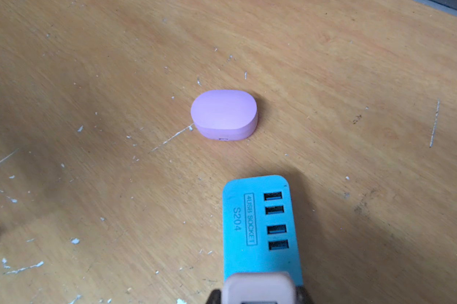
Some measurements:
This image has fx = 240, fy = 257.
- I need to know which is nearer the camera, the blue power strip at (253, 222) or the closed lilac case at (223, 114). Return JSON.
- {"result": "blue power strip"}
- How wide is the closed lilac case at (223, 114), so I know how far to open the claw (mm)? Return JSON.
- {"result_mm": 59}
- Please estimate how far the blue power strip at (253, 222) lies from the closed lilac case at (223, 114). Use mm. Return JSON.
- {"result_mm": 96}
